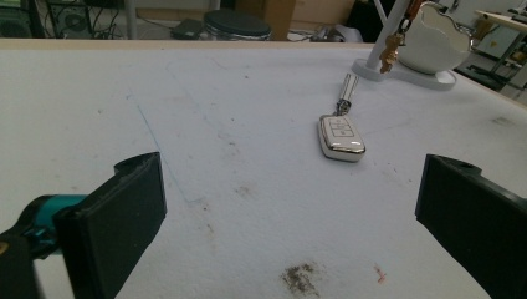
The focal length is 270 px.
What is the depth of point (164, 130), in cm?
24.0
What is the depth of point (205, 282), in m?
0.149
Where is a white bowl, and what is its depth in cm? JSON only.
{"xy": [436, 50], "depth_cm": 45.9}
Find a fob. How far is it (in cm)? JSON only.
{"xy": [341, 140], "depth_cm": 26.1}
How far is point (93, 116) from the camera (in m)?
0.234
